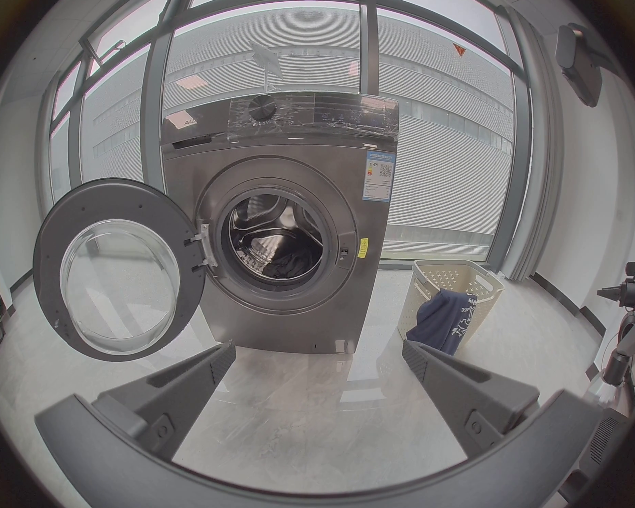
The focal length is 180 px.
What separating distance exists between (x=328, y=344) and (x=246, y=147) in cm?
66.9

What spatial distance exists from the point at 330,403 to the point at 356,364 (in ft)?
0.614

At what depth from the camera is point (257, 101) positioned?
0.287 meters

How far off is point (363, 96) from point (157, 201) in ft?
1.636

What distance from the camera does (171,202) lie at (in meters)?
0.336

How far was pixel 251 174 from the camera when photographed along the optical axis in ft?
1.236

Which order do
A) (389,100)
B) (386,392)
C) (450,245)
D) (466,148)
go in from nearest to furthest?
(389,100), (386,392), (466,148), (450,245)

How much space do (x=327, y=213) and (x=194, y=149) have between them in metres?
0.364

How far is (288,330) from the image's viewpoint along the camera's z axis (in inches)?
23.04

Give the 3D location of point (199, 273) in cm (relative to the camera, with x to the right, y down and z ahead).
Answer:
(-32.3, 5.3, 42.9)

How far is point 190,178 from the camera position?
370mm

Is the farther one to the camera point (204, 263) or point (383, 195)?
point (204, 263)

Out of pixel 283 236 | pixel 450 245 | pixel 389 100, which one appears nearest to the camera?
pixel 389 100

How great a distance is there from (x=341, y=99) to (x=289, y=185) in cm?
22.0

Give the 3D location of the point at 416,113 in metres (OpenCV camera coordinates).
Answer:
(0.659, -0.932, 0.885)

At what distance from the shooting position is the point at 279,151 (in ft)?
1.136

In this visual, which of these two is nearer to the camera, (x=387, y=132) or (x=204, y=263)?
(x=387, y=132)

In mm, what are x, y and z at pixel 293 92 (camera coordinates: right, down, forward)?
(-49, -340, 290)

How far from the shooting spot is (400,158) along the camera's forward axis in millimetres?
1034

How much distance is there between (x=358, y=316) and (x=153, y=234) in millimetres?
612

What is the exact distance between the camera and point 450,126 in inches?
35.48

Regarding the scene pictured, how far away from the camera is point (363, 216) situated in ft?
1.340

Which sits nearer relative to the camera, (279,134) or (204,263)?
(279,134)
